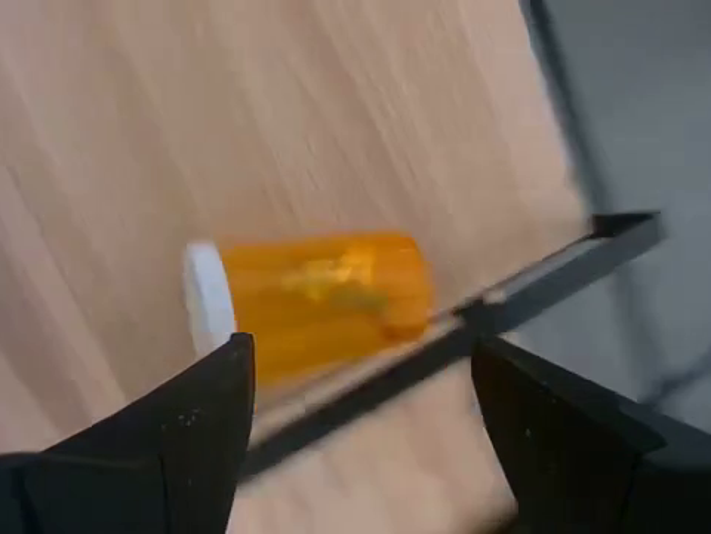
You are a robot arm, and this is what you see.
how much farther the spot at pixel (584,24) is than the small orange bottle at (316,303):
1039 mm
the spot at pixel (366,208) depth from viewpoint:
178 mm
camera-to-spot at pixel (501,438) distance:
94 mm
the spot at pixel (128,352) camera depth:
149 mm
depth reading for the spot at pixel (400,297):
150 mm
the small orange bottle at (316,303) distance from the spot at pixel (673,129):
1467 mm
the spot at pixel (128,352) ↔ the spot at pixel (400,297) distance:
88 mm
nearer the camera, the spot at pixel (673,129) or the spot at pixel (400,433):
The spot at pixel (400,433)
